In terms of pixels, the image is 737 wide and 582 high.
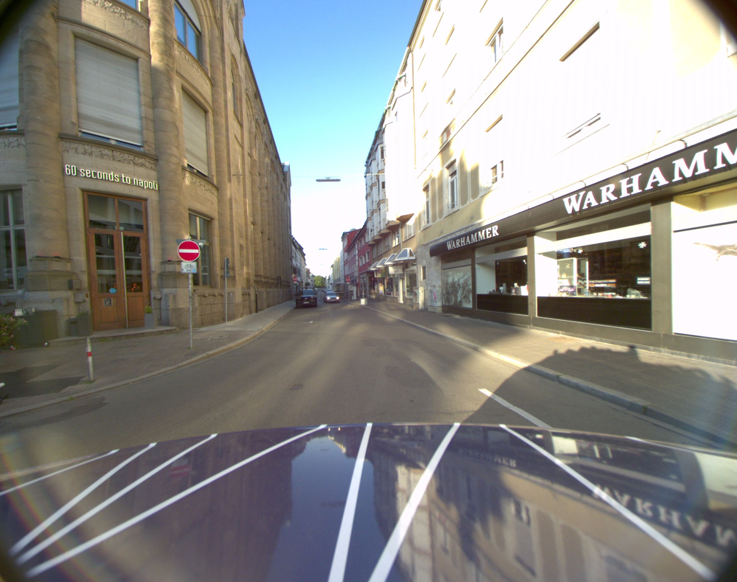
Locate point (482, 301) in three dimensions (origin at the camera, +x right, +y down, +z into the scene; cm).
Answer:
(462, 30, 1066)

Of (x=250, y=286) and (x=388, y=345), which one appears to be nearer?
(x=388, y=345)

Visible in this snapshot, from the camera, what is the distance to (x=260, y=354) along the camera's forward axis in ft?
24.2

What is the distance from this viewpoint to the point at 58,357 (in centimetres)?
729

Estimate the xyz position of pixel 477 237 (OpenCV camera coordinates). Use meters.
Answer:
(4.11, -2.15, 9.88)

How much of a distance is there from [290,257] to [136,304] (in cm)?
3250

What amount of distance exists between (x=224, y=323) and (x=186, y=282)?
3149 mm

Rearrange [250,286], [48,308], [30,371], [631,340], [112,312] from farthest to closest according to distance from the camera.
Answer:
[250,286] → [112,312] → [48,308] → [30,371] → [631,340]

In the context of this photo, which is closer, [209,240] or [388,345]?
[388,345]

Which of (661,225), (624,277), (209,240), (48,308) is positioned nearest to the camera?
(661,225)

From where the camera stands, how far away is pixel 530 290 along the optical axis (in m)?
8.11

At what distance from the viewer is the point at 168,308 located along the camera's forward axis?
1024 centimetres

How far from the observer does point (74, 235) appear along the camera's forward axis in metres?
9.02

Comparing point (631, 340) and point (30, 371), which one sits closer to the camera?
point (631, 340)

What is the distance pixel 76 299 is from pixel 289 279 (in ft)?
108

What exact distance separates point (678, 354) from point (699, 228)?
226 centimetres

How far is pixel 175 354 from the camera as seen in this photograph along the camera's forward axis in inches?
291

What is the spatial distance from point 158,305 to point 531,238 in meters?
13.9

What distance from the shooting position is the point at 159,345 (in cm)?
856

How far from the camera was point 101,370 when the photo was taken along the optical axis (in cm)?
620

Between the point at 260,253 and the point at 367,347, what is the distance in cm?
1724

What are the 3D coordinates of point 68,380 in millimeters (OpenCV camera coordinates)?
(-6580, 1875, 5642)

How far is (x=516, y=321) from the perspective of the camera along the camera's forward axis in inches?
343
